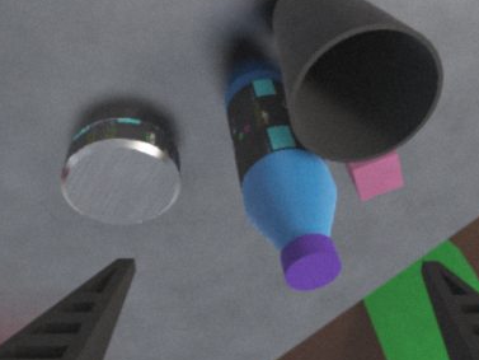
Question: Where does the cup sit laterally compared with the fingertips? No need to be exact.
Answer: 5 cm to the right

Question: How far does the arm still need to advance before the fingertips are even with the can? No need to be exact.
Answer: around 19 cm

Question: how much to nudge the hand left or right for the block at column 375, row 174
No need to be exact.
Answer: 8 cm to the right

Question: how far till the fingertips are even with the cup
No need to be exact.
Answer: around 20 cm

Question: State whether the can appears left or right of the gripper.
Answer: left

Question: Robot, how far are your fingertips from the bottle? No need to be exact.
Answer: around 13 cm

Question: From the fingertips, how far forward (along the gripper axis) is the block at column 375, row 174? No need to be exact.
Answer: around 24 cm

